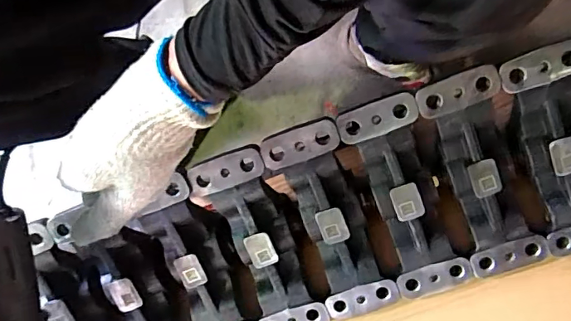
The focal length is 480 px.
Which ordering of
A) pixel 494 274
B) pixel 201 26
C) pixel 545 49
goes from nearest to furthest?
pixel 201 26, pixel 545 49, pixel 494 274

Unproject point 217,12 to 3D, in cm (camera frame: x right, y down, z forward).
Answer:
(-4.1, -8.8, 28.2)

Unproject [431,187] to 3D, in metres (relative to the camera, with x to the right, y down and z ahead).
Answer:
(0.160, 0.029, 0.513)

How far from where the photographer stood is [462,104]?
0.468m

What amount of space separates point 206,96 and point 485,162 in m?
0.316

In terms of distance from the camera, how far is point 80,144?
0.304 meters

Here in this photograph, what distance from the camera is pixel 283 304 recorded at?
0.544 metres

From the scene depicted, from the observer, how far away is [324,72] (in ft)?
2.533

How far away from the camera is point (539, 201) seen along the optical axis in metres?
0.506

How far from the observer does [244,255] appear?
0.544 m

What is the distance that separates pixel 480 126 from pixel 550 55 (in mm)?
95

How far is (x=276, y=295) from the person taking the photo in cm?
54.2

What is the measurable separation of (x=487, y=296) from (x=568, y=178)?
0.546 ft

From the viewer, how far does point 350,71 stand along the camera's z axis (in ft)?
2.487

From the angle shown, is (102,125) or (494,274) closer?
(102,125)

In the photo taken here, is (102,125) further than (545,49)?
No

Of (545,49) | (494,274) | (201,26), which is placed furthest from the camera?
(494,274)

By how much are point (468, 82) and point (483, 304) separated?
269 millimetres

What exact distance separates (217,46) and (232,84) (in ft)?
0.077

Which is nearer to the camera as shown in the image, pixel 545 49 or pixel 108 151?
pixel 108 151

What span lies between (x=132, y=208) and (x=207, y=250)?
0.214m

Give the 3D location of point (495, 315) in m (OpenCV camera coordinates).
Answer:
(0.245, 0.180, 0.549)

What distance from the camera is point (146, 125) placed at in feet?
0.964
